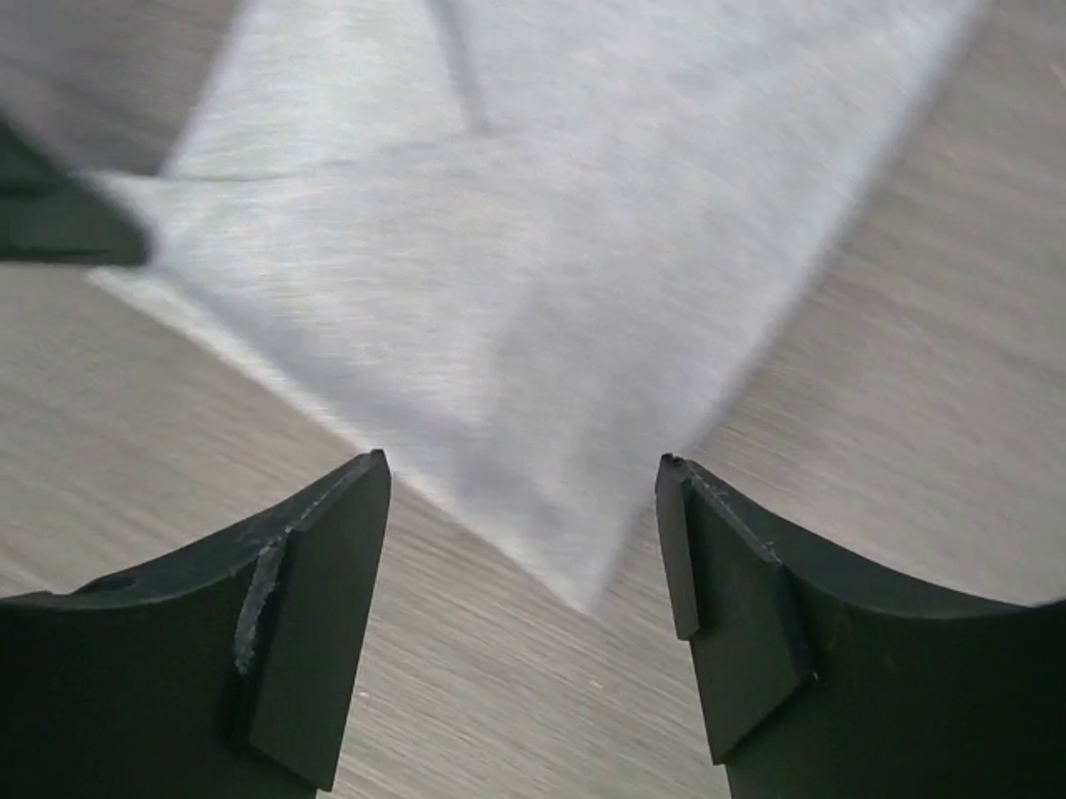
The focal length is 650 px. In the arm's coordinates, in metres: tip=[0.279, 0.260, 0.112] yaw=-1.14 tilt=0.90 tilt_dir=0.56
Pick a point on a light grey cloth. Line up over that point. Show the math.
Light grey cloth: pixel (508, 233)
Spot straight below the gripper: (569, 451)
Gap right in the picture ≈ -0.024 m
Gap up in the picture ≈ 0.082 m
Picture right, in the arm's axes = (cos(yaw), sin(yaw)) = (cos(-1.14), sin(-1.14)) = (0.418, -0.909)
Picture up, in the arm's axes = (-sin(yaw), cos(yaw)) = (0.909, 0.418)
Move = gap right × picture right + gap up × picture up = -0.024 × (0.418, -0.909) + 0.082 × (0.909, 0.418) = (0.065, 0.056) m
New position = tip + move = (0.279, 0.260) + (0.065, 0.056) = (0.344, 0.316) m
Distance to move = √(0.065² + 0.056²) = 0.086 m
Lined up before the move (within 0.02 m)? 0.086 ≥ 0.02, so no
